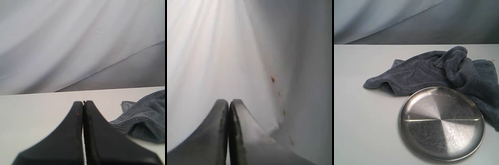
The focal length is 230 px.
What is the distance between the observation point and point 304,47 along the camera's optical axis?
1005 mm

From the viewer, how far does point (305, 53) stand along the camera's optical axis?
1003 mm

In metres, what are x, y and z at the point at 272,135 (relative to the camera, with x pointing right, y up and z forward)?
(0.092, -0.217, 0.985)

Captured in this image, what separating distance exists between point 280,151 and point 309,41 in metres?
0.987

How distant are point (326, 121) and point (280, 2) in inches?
21.05

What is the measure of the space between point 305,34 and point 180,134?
68.6cm

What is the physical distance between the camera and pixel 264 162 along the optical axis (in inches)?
2.47

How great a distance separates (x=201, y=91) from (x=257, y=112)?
0.254m

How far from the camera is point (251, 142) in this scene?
7.7cm

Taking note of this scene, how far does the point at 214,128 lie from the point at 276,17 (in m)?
0.971

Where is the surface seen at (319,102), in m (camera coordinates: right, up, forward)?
(0.286, -0.080, 0.989)

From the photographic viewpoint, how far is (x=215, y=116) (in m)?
0.095

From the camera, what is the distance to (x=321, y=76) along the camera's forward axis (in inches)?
39.21

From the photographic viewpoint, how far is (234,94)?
0.976 meters

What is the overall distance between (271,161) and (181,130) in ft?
3.153

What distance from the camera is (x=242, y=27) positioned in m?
0.970

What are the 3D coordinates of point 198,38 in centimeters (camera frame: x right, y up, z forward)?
(-21.7, 18.9, 94.9)

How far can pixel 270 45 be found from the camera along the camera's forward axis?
3.280 ft
